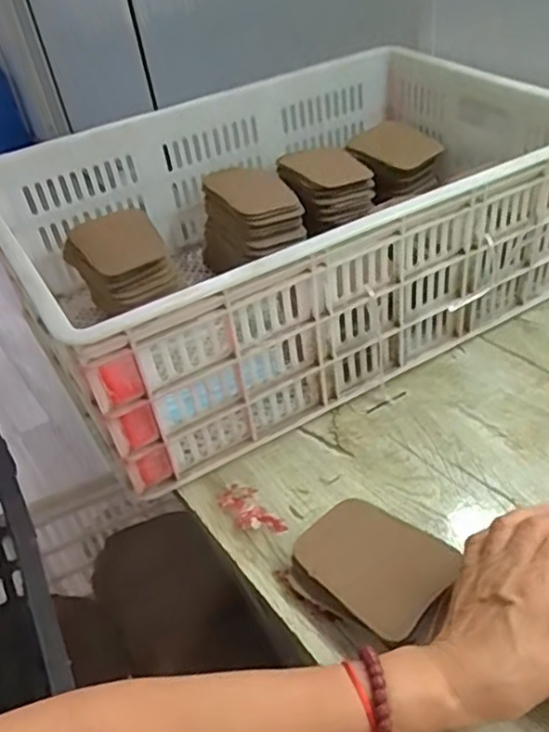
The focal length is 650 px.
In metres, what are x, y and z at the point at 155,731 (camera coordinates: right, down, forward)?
(-0.057, 0.175, 0.306)

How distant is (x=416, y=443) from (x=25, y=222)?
21.39 inches

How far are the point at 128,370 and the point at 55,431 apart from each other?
119.9 cm

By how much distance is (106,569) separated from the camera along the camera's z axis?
86.3cm

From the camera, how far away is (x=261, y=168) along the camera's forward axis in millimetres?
930

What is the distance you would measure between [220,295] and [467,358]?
0.315m

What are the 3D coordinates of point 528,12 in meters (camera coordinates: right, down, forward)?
(0.396, -0.551, 1.036)

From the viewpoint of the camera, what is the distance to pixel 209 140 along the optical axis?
899mm

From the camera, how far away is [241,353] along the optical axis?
56.1cm

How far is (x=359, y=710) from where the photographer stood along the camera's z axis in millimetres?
327

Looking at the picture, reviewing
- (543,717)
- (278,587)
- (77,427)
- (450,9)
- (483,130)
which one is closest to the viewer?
(543,717)

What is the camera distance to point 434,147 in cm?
89.9

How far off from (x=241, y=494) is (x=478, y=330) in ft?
1.084

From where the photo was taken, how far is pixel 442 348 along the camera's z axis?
705mm

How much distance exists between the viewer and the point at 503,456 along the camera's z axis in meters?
0.577

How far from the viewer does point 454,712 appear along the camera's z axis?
330 millimetres

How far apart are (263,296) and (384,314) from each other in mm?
150

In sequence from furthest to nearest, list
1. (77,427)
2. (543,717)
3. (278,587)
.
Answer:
(77,427) > (278,587) > (543,717)

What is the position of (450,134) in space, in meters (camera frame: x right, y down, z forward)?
(0.251, -0.328, 0.936)

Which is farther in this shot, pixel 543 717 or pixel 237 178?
pixel 237 178

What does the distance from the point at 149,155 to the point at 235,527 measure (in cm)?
51.4

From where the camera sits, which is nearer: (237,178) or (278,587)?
(278,587)

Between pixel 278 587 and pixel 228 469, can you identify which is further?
pixel 228 469
